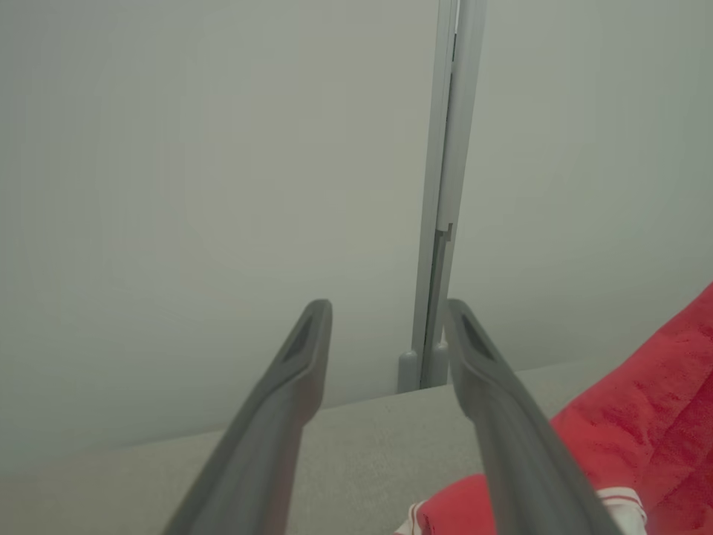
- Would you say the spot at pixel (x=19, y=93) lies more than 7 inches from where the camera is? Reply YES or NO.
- YES.
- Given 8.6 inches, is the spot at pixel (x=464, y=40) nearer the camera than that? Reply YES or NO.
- NO.
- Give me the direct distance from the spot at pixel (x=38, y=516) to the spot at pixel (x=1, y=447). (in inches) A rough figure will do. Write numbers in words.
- Sixteen inches.
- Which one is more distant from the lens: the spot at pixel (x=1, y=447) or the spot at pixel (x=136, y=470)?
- The spot at pixel (x=1, y=447).
